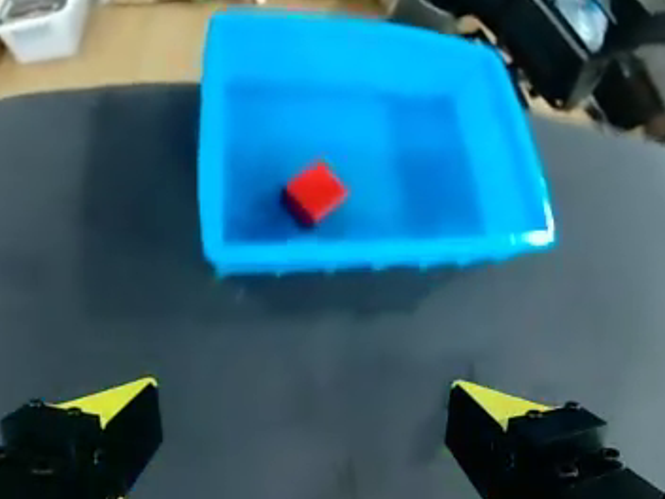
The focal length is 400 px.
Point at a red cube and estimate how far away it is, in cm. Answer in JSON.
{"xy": [316, 191], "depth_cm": 25.0}
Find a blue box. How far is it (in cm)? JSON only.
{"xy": [363, 252], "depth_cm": 20.2}
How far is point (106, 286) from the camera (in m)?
0.235
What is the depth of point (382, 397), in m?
0.252
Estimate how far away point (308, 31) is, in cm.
24.8
